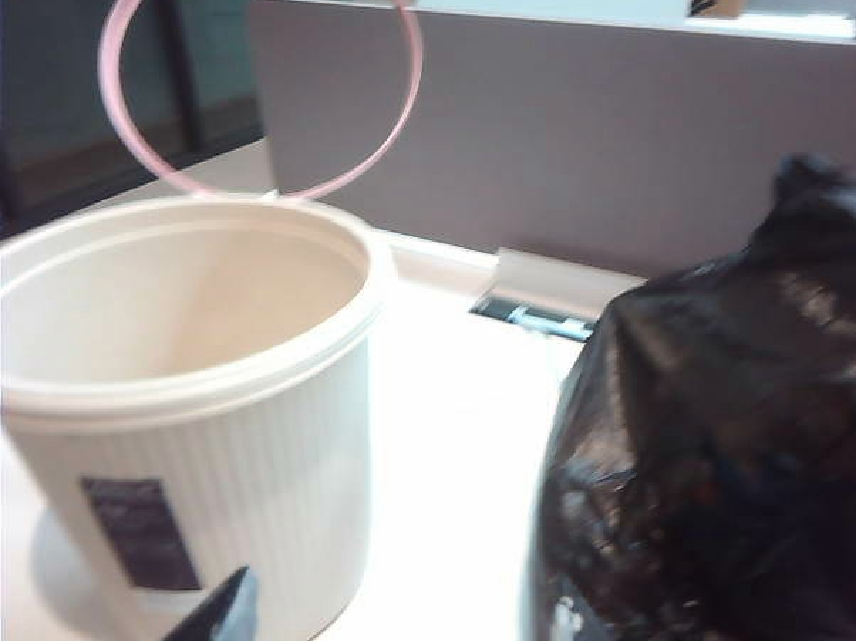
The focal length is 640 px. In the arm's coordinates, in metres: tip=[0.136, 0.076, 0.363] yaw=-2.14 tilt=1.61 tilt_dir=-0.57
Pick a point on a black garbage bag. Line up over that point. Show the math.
Black garbage bag: at (725, 501)
Spot straight below the gripper: below the image
Error right in the image ~ 0.154 m
Error up in the image ~ 0.216 m
Image right, in the arm's axes = (cos(yaw), sin(yaw)) = (cos(-2.14), sin(-2.14)) = (-0.539, -0.842)
Image up, in the arm's axes = (-sin(yaw), cos(yaw)) = (0.842, -0.539)
Move = error right * image right + error up * image up = 0.154 * (-0.539, -0.842) + 0.216 * (0.842, -0.539) = (0.099, -0.246) m
New position = tip + move = (0.136, 0.076) + (0.099, -0.246) = (0.235, -0.170) m
Distance to move = sqrt(0.099**2 + (-0.246)**2) = 0.265 m
Lined up to begin with (within 0.02 m)? 0.265 >= 0.02, so no
